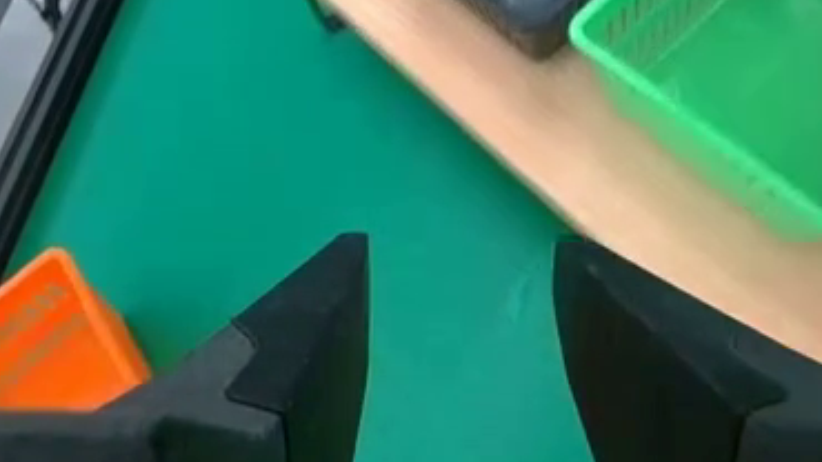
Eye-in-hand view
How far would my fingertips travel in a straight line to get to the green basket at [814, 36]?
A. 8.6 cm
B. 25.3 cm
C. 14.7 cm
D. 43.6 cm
B
